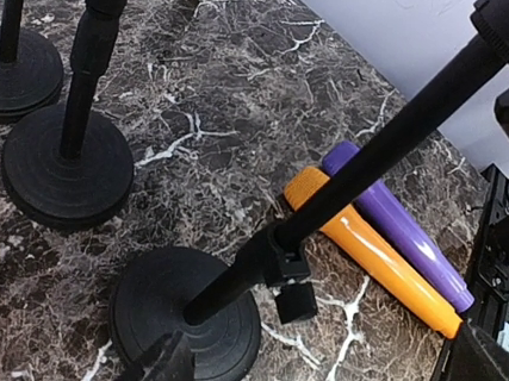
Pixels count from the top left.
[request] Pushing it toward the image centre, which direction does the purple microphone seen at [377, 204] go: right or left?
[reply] Left.
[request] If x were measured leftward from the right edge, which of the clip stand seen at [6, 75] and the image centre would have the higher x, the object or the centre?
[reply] The object.
